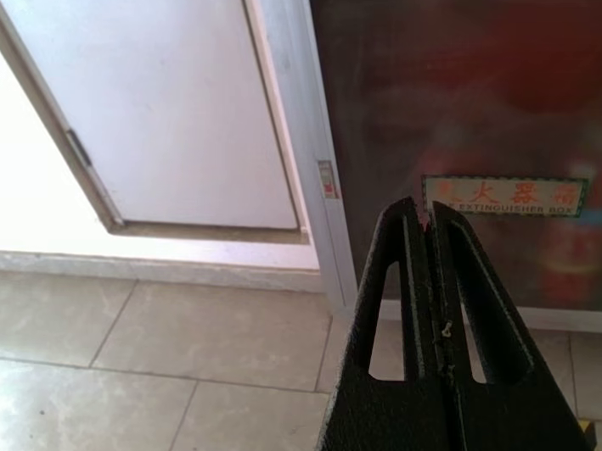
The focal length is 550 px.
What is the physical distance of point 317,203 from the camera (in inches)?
40.36

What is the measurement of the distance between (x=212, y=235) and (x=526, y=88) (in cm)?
93.5

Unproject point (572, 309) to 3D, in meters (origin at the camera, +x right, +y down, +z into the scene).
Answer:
(0.557, 0.171, 1.062)

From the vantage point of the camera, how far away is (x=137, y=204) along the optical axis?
149.6 cm

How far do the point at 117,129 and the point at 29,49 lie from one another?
0.227m

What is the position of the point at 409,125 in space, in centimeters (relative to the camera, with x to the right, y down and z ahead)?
(17.3, -15.9, 85.6)

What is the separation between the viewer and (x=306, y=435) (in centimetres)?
123.1

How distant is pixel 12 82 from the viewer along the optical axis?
1.260m

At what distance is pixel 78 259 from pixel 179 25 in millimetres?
855

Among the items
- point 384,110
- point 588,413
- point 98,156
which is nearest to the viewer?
point 384,110

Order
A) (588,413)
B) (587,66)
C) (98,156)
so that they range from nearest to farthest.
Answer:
(587,66), (588,413), (98,156)

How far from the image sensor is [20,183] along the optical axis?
4.901 ft

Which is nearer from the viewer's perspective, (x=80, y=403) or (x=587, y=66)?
(x=587, y=66)

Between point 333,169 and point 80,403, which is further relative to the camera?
point 80,403

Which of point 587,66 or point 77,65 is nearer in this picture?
point 587,66

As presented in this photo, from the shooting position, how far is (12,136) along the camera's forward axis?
137.7 cm

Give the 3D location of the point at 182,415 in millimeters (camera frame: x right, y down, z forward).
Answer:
(-272, 446, 1329)

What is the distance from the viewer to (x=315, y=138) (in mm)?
921

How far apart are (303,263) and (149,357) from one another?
460mm

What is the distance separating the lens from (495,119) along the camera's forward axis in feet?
2.653

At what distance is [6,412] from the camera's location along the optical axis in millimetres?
1428

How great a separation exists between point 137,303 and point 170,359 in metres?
0.230

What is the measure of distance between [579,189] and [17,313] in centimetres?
151.2
